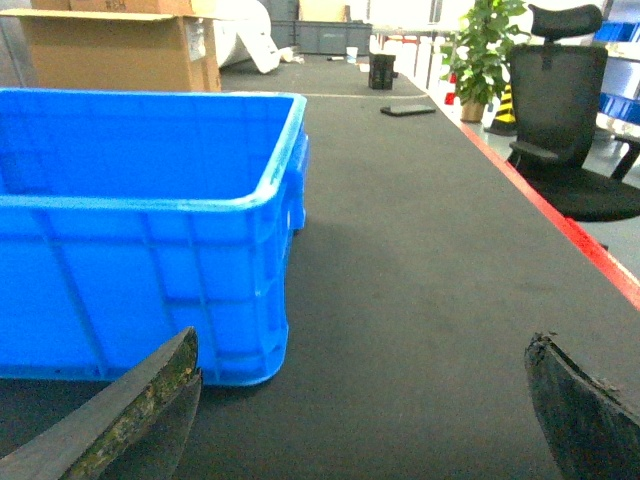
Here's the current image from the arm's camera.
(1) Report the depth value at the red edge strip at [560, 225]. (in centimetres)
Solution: about 59.4cm
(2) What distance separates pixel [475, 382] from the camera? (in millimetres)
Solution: about 335mm
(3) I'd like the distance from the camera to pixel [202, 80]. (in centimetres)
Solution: about 116.4cm
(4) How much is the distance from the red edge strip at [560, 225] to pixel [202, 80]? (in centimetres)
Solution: about 101.5cm
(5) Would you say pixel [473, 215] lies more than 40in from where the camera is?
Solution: no
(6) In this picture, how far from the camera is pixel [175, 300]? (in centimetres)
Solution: about 27.6cm
